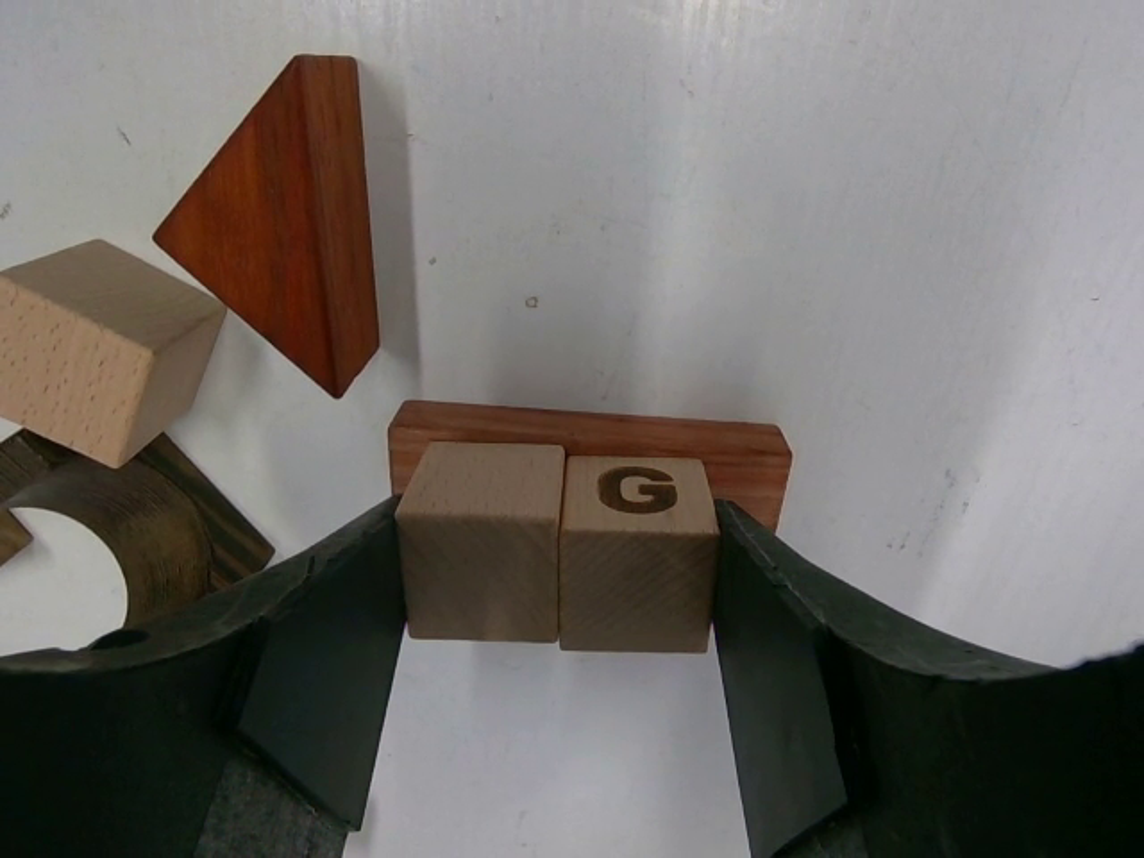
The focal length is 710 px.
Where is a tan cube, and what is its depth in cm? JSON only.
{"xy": [637, 528], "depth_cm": 12.8}
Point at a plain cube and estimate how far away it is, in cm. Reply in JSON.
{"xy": [104, 338], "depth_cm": 12.8}
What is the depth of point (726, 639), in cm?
12.5
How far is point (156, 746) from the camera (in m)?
0.060
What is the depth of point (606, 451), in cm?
15.6
